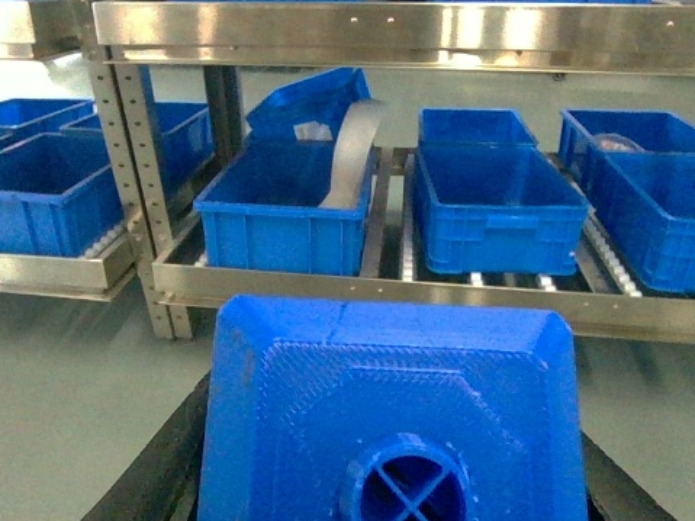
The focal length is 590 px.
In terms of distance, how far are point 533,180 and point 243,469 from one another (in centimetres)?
158.8

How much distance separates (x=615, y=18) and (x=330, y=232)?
0.622 metres

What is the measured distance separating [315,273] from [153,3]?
0.604 metres

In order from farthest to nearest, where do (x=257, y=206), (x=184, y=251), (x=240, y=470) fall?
(x=184, y=251), (x=257, y=206), (x=240, y=470)

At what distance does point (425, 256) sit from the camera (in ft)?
4.397

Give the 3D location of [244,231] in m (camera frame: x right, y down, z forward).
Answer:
(-0.218, -0.061, 1.221)

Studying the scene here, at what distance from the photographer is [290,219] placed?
1.192m

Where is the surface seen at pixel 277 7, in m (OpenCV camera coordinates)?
(-0.112, -0.404, 0.917)

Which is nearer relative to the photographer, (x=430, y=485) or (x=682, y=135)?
(x=430, y=485)

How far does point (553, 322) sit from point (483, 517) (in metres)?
0.024

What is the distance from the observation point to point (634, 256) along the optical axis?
1.317m

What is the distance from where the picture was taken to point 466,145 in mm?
1573

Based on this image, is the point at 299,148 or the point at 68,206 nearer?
the point at 68,206

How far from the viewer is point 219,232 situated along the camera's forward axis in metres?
1.232

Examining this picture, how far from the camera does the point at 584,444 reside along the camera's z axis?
0.229ft

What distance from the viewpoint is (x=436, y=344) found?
0.217ft

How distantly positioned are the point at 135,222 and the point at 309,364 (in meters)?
1.407

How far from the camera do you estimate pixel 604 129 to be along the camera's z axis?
6.415ft

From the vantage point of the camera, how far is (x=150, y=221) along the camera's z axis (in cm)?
137.2

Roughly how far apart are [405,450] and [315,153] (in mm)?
1593

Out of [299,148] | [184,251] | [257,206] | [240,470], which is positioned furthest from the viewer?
[299,148]

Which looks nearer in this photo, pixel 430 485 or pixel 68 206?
pixel 430 485

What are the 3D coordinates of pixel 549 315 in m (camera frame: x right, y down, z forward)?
(0.024, 0.007, 0.072)
